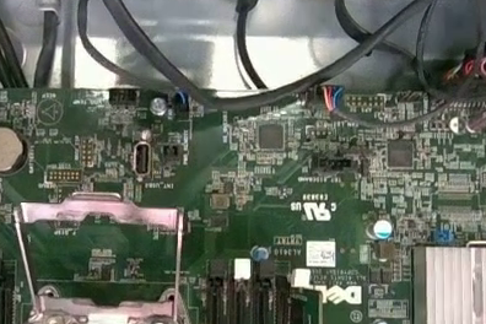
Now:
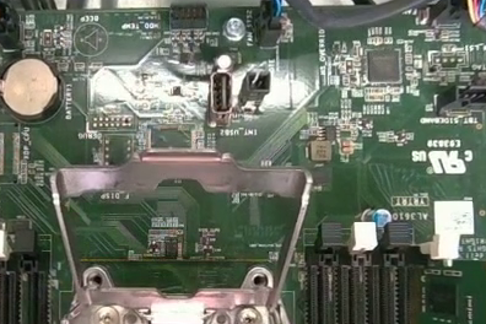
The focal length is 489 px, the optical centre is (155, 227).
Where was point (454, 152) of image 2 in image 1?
[323, 204]
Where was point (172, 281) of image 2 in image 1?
[106, 298]
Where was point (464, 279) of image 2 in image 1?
[307, 302]
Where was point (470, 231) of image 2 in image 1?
[332, 264]
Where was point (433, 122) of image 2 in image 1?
[308, 180]
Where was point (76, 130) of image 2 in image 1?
[37, 181]
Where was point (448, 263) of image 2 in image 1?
[300, 290]
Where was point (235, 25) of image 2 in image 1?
[158, 103]
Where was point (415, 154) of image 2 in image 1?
[293, 204]
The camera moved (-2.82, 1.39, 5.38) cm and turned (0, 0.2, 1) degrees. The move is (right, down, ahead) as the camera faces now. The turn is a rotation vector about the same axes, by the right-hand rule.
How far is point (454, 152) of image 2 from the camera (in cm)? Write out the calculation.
In image 1: (323, 204)
Lens distortion: small
Without the rotation = (323, 204) rotated by (0, -0.2, -1) degrees = (321, 201)
Parallax in x = 321 - 454 = -133 px
Pixels from centre = 321 - 155 = 166 px
Depth = (focal length × move right - pixels from centre × move ahead) / parallax = (489 × (-2.82) - 166 × 5.38) / (-133) = (-1378.98 - 893.08) / (-133) = -2272.06 / (-133) = 17.1 cm
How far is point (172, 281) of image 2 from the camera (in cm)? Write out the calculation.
In image 1: (106, 298)
Lens distortion: small
Without the rotation = (106, 298) rotated by (0, -0.2, -1) degrees = (106, 299)
Parallax in x = 106 - 172 = -66 px
Pixels from centre = 106 - 155 = -49 px
Depth = (focal length × move right - pixels from centre × move ahead) / parallax = (489 × (-2.82) - (-49) × 5.38) / (-66) = (-1378.98 - (-263.62)) / (-66) = -1115.36 / (-66) = 16.9 cm
